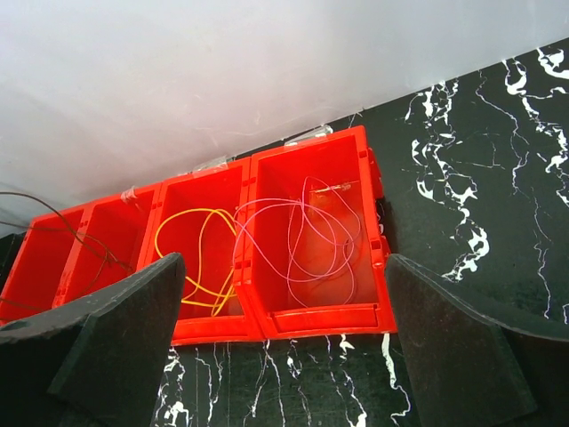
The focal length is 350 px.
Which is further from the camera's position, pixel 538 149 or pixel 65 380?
pixel 538 149

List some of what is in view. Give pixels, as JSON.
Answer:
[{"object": "purplish cable", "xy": [311, 239]}]

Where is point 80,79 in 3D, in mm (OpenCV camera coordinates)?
(-223, -148, 369)

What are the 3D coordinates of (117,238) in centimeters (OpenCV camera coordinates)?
(-23.0, 2.9, 46.9)

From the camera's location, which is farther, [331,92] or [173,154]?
[173,154]

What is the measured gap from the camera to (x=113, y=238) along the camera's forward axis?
0.463 metres

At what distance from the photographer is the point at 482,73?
15.39 inches

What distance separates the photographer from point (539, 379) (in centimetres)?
5.9

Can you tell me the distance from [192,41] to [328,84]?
0.505 feet

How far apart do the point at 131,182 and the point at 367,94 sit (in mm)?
368

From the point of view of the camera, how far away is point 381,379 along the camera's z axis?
0.971 feet

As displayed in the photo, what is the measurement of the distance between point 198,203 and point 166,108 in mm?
118

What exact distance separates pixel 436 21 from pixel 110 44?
32.3cm

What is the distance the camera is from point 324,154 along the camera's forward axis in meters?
0.350

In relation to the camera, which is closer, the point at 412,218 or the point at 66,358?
the point at 66,358

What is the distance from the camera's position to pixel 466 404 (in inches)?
3.26

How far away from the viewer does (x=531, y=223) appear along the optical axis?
302 millimetres

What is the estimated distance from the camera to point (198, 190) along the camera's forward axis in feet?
1.339
